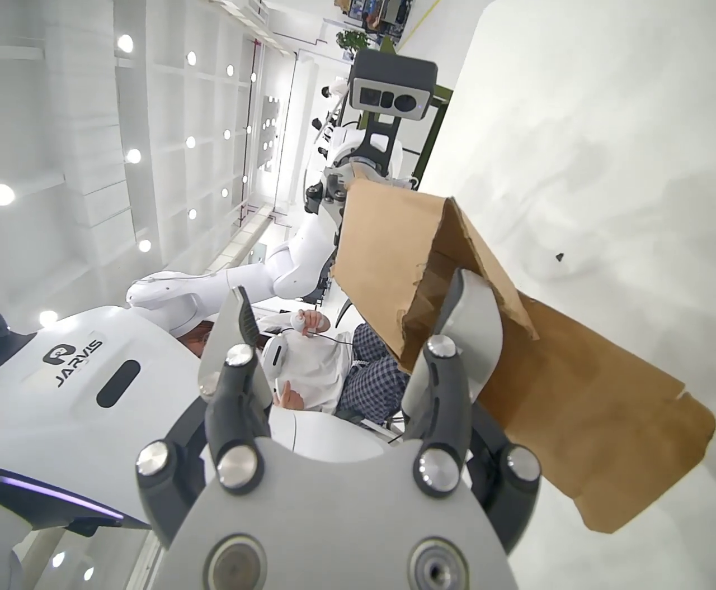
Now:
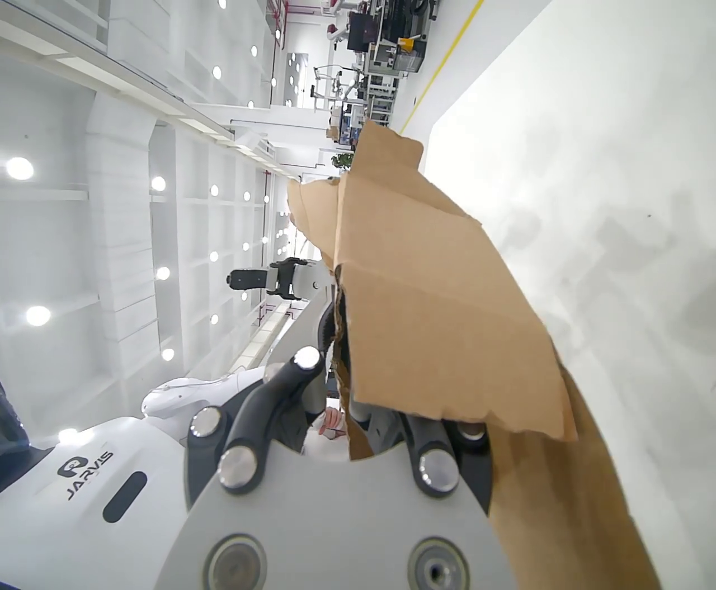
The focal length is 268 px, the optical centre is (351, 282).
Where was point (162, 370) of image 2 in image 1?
[139, 261]
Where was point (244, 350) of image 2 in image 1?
[224, 249]
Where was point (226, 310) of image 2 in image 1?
[205, 206]
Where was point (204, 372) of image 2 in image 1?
[183, 267]
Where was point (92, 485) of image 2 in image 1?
[82, 373]
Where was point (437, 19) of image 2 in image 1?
out of view
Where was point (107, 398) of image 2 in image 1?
[84, 284]
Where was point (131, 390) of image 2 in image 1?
[109, 278]
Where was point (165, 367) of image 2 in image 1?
[142, 259]
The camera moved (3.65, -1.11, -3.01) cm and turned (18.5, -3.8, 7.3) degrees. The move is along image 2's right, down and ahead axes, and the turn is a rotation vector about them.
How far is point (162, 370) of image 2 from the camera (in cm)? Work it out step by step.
Match in image 1: (139, 261)
Lens distortion: too large to triangulate
Estimated depth: about 427.8 cm
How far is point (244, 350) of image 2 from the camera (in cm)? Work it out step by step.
Match in image 1: (224, 249)
Lens distortion: small
With the camera's turn undone = (224, 249) rotated by (-18.5, 3.8, -7.3) degrees = (245, 351)
Disparity in x = 245 - 244 = 1 px, too small to triangulate
Estimated depth: about 620.5 cm
